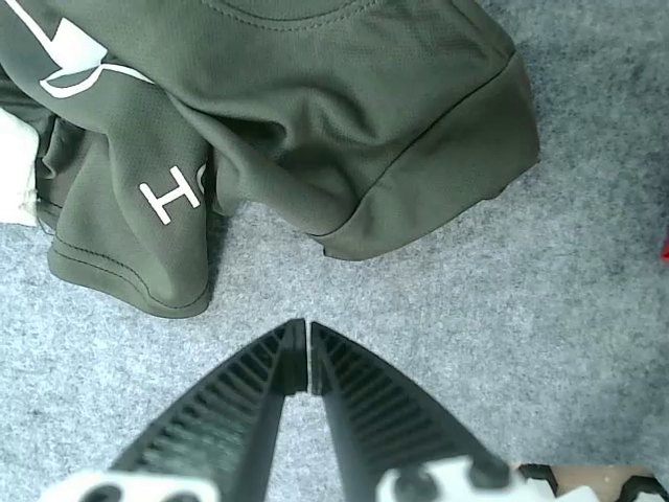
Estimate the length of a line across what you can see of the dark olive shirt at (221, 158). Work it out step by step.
Physical size ~ 21.2 cm
Opposite edges: (38, 158), (536, 158)
Apparent size = 536 - 38 = 498 px
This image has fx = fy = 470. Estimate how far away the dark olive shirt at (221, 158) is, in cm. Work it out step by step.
Depth = focal length * physical size / apparent size = 470 * 21.2 / 498 = 20.0 cm
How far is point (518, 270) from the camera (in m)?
0.226
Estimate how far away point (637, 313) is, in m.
0.224
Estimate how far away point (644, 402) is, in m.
0.234
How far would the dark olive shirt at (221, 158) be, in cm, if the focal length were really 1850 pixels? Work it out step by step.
Depth = focal length * physical size / apparent size = 1850 * 21.2 / 498 = 78.8 cm
